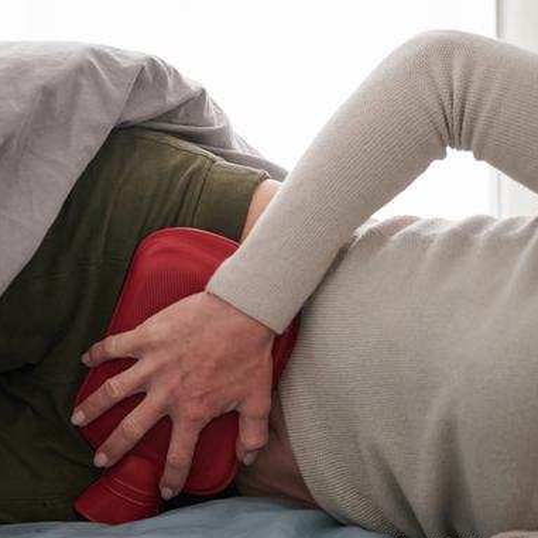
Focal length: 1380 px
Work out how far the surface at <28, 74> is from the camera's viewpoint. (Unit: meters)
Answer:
Approx. 1.131 meters.
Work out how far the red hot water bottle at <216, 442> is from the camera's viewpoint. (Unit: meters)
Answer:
Approx. 1.145 meters.
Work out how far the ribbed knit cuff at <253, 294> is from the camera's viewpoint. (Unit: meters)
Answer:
Approx. 1.095 meters.
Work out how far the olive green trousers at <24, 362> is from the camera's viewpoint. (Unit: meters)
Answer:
Approx. 1.171 meters.
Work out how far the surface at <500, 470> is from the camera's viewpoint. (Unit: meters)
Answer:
Approx. 1.022 meters.
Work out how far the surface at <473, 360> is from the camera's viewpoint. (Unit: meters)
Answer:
Approx. 1.029 meters.
